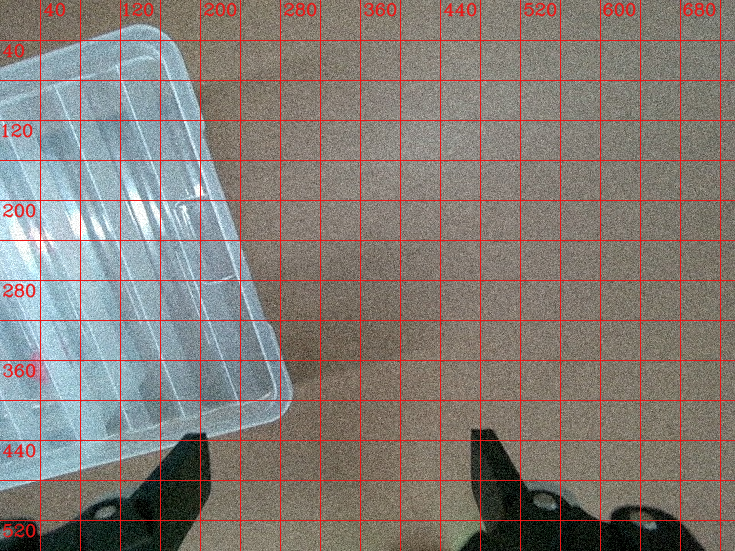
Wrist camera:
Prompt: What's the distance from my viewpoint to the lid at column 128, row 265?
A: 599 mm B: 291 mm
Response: A

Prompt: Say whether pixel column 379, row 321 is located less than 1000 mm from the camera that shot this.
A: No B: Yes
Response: B

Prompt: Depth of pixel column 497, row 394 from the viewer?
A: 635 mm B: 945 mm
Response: A

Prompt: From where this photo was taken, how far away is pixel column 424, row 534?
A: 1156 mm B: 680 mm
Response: B

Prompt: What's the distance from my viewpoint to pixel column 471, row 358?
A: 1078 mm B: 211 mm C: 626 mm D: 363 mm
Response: C

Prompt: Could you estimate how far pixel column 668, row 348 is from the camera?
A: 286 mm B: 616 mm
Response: B

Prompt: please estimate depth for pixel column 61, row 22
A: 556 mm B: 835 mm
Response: A

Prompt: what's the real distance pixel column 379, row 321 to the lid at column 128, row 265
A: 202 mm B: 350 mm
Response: B

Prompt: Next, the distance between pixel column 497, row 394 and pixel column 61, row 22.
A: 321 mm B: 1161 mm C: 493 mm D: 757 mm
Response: D

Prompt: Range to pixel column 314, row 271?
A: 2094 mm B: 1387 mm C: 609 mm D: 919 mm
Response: C

